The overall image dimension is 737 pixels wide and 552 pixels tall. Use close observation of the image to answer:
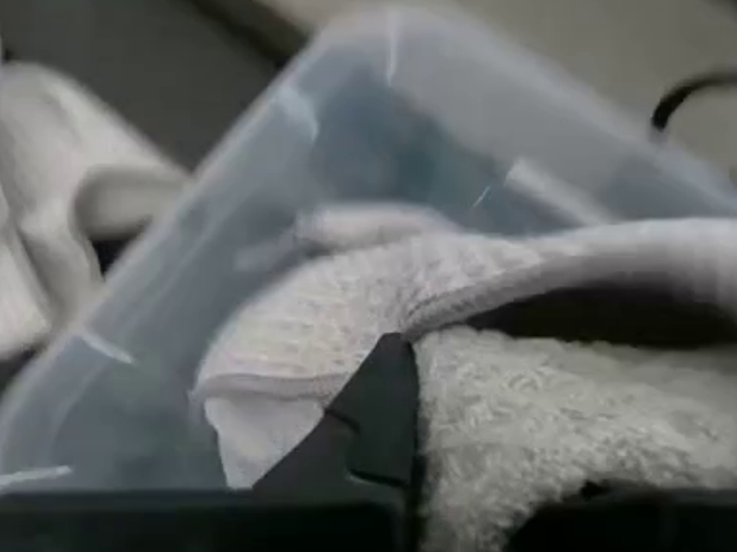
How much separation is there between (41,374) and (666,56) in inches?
57.89

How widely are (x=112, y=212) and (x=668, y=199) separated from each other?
0.243 metres

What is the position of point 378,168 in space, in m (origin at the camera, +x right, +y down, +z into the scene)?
(0.003, -0.038, 0.215)

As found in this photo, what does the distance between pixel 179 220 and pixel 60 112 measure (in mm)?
197

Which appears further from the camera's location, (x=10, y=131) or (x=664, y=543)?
(x=10, y=131)

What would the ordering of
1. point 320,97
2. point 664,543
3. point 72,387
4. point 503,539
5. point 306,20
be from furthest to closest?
point 306,20 > point 320,97 > point 72,387 > point 503,539 > point 664,543

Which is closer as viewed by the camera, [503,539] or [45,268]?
[503,539]

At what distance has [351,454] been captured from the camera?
6.5cm

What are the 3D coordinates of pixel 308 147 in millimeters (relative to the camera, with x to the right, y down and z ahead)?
(-19, -40, 191)

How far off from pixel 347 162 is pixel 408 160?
23mm

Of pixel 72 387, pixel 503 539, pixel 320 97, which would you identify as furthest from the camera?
pixel 320 97

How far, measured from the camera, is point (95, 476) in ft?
0.575

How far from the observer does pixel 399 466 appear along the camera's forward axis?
6.3cm

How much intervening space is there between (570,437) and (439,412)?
0.020m

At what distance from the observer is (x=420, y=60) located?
0.617 ft

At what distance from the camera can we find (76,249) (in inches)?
11.29

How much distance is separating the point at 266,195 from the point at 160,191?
0.446ft

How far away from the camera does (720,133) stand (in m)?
1.133

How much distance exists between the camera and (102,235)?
315 millimetres

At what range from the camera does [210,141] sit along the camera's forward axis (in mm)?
332

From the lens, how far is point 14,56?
0.337 meters

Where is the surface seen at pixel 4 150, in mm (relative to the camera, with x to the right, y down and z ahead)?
(-180, -62, 300)

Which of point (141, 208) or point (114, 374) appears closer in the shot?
point (114, 374)
